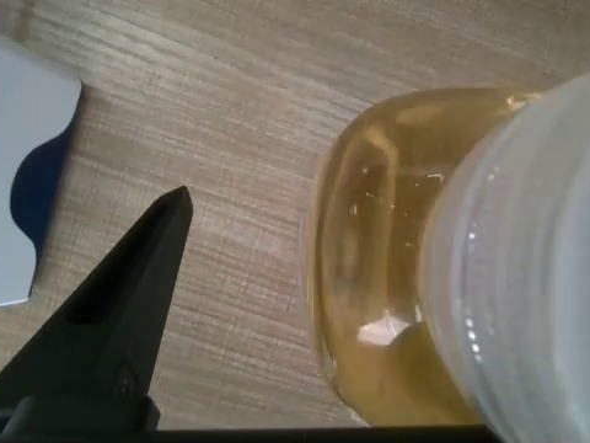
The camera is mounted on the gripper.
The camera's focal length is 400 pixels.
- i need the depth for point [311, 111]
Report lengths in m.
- Depth: 0.206 m.
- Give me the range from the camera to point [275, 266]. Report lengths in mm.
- Its depth is about 206 mm.
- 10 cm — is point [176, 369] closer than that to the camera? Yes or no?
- No.
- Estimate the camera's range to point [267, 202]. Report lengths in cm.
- Approximately 20.6 cm.
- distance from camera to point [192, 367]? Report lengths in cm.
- 20.6 cm, roughly.
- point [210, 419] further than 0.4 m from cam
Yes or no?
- No.
